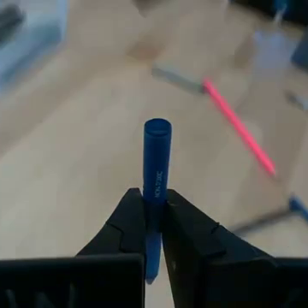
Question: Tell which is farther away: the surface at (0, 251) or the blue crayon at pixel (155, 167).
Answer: surface at (0, 251)

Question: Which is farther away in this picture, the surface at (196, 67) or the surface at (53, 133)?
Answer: surface at (196, 67)

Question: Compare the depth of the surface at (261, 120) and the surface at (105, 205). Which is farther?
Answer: surface at (261, 120)

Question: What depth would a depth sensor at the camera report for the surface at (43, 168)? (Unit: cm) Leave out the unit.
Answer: 28.4

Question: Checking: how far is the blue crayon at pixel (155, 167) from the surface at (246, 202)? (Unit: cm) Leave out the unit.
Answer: 25.3

